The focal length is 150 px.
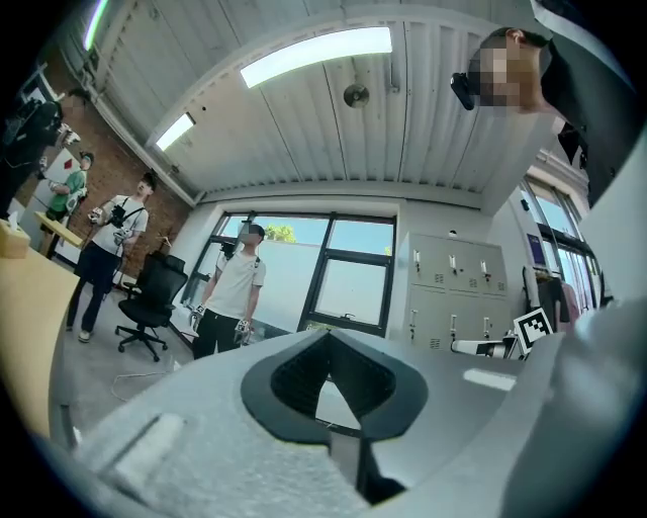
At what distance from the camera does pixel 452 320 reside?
0.796 m

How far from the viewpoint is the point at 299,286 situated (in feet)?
6.401

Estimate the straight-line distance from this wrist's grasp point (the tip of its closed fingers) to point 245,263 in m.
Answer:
1.307

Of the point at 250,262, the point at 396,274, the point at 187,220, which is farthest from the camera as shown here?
the point at 187,220

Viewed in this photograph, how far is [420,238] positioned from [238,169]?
2.871 meters

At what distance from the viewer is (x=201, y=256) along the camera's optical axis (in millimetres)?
2639

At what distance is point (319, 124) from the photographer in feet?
4.643

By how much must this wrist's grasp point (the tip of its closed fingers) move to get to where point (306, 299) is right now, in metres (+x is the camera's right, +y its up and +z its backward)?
(-0.231, -0.484, -1.672)

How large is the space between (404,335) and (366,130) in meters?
1.929

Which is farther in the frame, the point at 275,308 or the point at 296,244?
the point at 296,244

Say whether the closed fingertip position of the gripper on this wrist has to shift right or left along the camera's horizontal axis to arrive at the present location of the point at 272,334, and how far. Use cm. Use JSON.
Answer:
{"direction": "left", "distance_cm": 68.2}

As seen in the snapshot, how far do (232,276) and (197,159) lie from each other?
105.62 inches

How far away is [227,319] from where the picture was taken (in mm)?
1060

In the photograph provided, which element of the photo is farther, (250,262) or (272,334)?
(272,334)

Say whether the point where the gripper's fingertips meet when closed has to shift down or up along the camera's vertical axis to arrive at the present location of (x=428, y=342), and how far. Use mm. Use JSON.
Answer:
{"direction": "down", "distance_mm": 495}

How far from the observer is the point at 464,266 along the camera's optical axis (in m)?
0.920

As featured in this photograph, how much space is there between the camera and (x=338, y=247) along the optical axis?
2122 mm

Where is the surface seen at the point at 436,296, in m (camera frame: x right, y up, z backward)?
(0.748, -0.284, -0.887)

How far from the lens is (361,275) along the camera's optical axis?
6.052 feet

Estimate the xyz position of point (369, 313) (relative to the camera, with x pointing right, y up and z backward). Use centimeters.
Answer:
(49.6, -65.5, -163.2)

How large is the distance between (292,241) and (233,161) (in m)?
1.708

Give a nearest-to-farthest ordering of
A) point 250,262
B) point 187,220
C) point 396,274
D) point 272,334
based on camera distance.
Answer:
point 250,262 < point 396,274 < point 272,334 < point 187,220

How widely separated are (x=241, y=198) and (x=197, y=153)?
119.2cm

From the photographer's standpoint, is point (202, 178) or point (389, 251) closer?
point (389, 251)

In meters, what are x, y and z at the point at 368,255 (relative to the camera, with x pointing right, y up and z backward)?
(0.545, -0.005, -1.904)

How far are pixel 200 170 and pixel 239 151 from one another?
127.2 cm

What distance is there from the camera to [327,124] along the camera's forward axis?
1401mm
